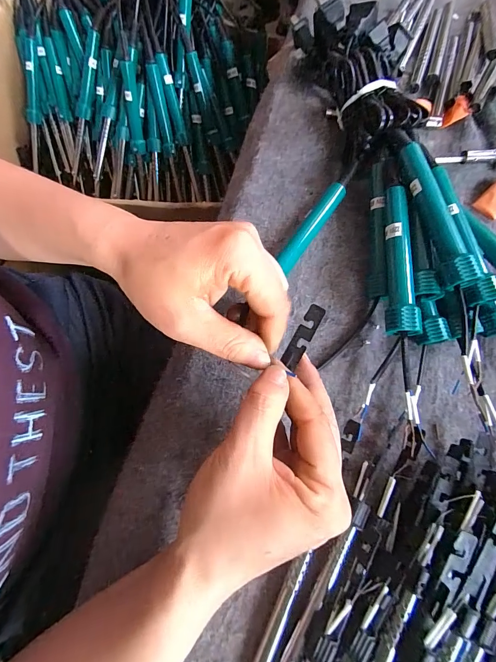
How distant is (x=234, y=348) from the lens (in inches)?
7.45

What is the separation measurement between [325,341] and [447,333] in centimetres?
9.2

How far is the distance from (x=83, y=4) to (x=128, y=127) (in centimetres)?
21.5

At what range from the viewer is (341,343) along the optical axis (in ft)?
0.899

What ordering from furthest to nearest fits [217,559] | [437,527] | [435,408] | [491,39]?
[491,39] > [435,408] > [437,527] > [217,559]

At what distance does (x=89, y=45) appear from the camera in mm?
473

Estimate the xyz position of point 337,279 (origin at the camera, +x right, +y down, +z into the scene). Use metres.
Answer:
(0.080, -0.046, 0.286)

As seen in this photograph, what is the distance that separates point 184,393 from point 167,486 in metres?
0.071

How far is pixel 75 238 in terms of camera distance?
0.668 ft

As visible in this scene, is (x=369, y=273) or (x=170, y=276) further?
(x=369, y=273)

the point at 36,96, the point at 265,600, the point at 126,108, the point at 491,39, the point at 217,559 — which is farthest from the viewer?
the point at 36,96

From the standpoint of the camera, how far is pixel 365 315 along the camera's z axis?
0.912ft

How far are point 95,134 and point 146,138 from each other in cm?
10.6

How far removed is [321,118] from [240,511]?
0.348 meters

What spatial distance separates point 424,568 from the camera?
0.208 m

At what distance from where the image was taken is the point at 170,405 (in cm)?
27.2

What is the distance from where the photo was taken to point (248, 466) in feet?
0.554

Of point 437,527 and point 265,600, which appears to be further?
point 265,600

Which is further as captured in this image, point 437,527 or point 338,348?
point 338,348

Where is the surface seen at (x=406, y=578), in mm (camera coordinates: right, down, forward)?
(100, 155, 210)

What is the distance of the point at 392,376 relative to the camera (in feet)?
0.868

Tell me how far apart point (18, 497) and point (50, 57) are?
64.2 centimetres

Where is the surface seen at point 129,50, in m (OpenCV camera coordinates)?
(-0.162, -0.384, 0.426)
